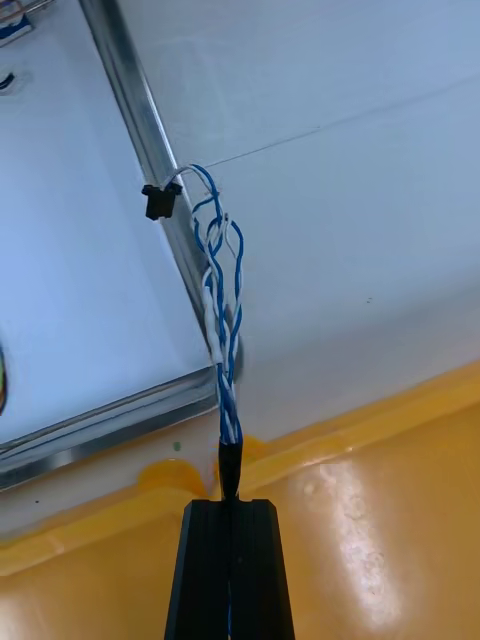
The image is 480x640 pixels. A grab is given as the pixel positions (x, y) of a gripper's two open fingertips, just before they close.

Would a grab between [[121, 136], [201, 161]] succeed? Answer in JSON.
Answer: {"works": false, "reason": "slips"}

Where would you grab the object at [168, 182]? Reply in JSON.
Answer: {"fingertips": [[145, 189], [191, 200]]}

